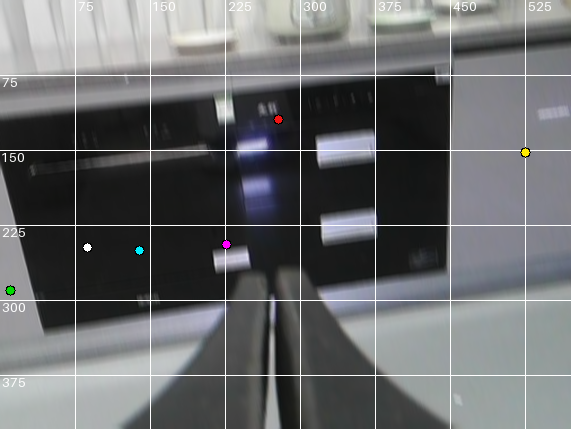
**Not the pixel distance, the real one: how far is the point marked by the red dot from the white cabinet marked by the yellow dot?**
0.72 m

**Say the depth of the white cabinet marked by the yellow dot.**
1.62 m

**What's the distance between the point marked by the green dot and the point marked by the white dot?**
0.24 m

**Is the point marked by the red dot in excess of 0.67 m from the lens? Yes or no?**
yes

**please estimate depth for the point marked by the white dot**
1.50 m

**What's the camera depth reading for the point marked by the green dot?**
1.52 m

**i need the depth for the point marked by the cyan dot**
1.53 m

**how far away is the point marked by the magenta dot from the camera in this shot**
1.57 m

